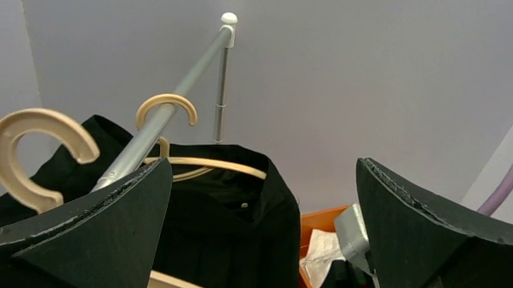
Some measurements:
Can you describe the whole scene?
A metal rail with a rounded white end cap runs away from the camera, with light-coloured hangers hooked over it and black fabric hanging below. Behind it is a plain grey wall, and lower down there is something orange with white material by it. Two dark gripper fingers reach in from the left and right edges.
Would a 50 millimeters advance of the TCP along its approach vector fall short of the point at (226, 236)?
Yes.
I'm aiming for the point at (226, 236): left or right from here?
Left.
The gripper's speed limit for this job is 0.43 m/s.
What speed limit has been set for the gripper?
0.43 m/s
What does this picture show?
It shows a close view of a metal clothes rail with pale hangers and black fabric hanging beside a plain grey wall, with dark gripper fingers at the edges.
